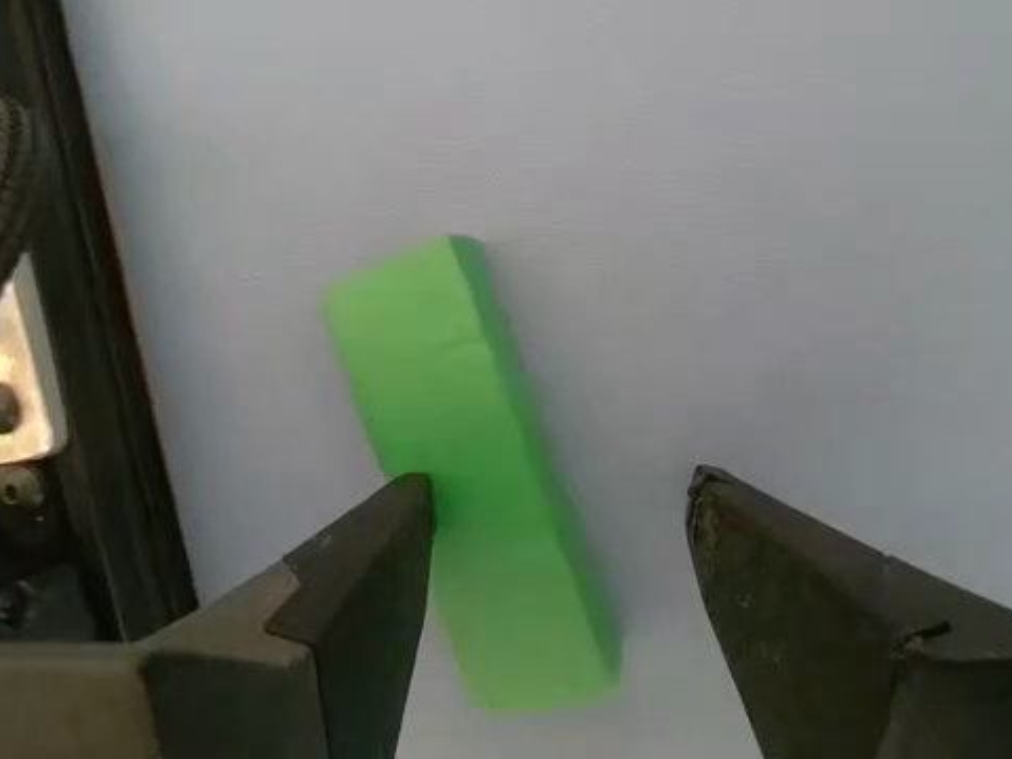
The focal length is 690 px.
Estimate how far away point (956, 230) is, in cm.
9.4
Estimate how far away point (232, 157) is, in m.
0.11
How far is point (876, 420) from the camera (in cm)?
9.9
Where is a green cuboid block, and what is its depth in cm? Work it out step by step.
Pixel: (464, 424)
Opposite edges: (393, 256), (559, 707)
Size in pixels = √((559 - 393)² + (707 - 256)²) = 481 px
True size ≈ 7.5 cm
Distance from the camera = focal length · true size / size in pixels = 690 · 7.5 / 481 = 10.8 cm
